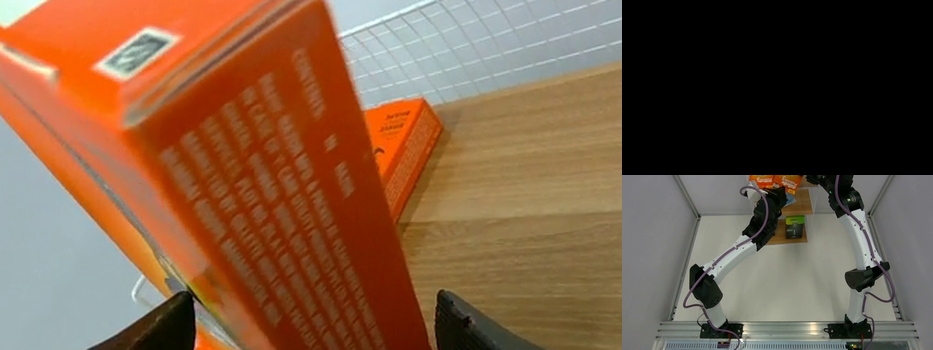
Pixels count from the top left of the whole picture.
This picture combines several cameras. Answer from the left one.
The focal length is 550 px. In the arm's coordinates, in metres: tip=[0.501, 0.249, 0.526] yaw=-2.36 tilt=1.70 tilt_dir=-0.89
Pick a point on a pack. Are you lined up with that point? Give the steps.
Pack: pixel (321, 256)
Going straight down, the gripper lands at: (312, 305)
Offset right in the image ≈ 0.035 m
Offset up in the image ≈ -0.037 m, ignoring height (the point only appears above the landing spot because of the viewpoint)
Image right, in the arm's axes = (cos(yaw), sin(yaw)) = (cos(-2.36), sin(-2.36)) = (-0.710, -0.704)
Image up, in the arm's axes = (-sin(yaw), cos(yaw)) = (0.704, -0.710)
Move = offset right × image right + offset up × image up = 0.035 × (-0.710, -0.704) + (-0.037) × (0.704, -0.710) = (-0.051, 0.002) m
Goal = tip + move = (0.501, 0.249) + (-0.051, 0.002) = (0.450, 0.251) m
Length of the move = √((-0.051)² + 0.002²) = 0.051 m
Lined up (within 0.02 m)? 0.051 ≥ 0.02, so no
